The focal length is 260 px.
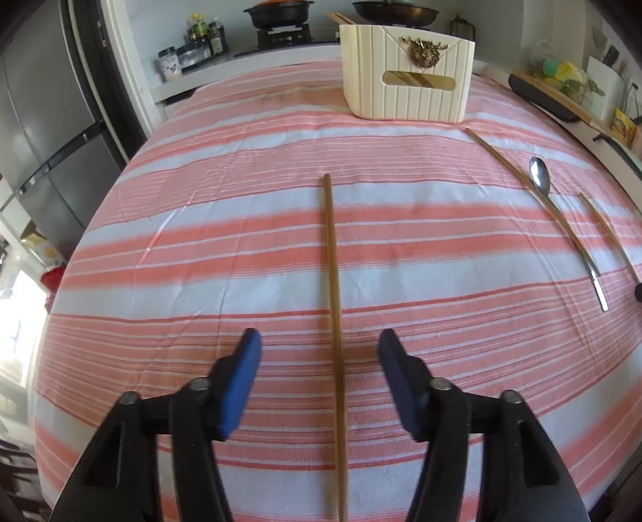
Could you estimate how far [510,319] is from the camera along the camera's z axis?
0.121 metres

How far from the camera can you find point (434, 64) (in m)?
0.210

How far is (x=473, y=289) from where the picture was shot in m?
0.136

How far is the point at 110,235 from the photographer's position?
19.5 centimetres

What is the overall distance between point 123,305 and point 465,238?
252 millimetres

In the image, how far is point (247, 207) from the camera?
19.3 centimetres

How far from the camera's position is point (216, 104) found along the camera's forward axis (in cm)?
38.3

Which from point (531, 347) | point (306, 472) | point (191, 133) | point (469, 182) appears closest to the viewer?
point (306, 472)

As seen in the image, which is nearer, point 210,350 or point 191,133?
point 210,350

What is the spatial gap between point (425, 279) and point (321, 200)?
0.096 metres

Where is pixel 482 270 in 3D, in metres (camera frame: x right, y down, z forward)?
(0.105, 0.005, 0.143)

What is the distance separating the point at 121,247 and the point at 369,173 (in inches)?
9.18

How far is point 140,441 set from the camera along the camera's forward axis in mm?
45

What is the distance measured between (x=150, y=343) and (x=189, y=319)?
0.107 ft

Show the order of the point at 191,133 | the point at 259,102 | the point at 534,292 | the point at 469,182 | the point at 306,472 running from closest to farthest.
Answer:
the point at 306,472, the point at 534,292, the point at 469,182, the point at 191,133, the point at 259,102

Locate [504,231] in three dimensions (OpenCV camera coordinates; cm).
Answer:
(14.1, -2.4, 16.0)

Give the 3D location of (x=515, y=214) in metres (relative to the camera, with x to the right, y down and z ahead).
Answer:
(0.167, -0.041, 0.171)

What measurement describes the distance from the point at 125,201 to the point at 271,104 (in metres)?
0.251

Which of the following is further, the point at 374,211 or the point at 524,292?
the point at 374,211

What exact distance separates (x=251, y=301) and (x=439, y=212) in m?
0.146

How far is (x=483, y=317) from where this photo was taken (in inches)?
4.90

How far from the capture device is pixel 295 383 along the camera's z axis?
4.49 inches

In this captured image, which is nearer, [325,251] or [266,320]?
[266,320]
